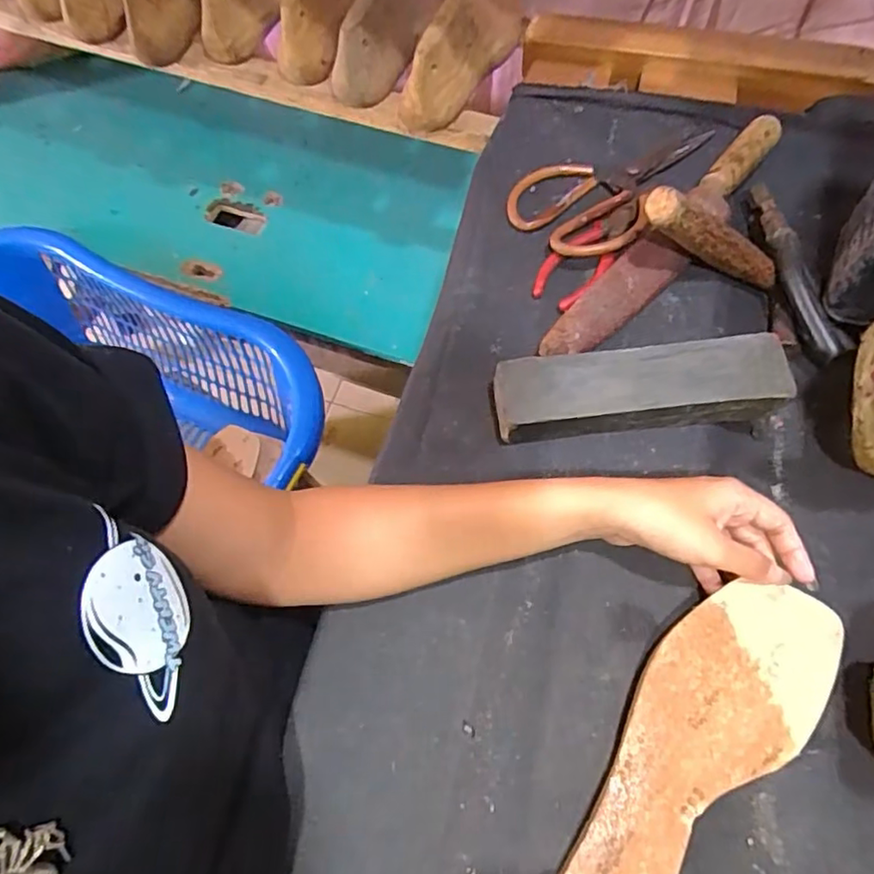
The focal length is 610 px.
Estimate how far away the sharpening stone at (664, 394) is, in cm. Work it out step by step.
Edges: (493, 403), (791, 372)
True size ≈ 20.9 cm
Size in pixels = √((791 - 493)² + (403 - 372)²) = 300 px
Distance = focal length × true size / size in pixels = 610 × 20.9 / 300 = 42.5 cm
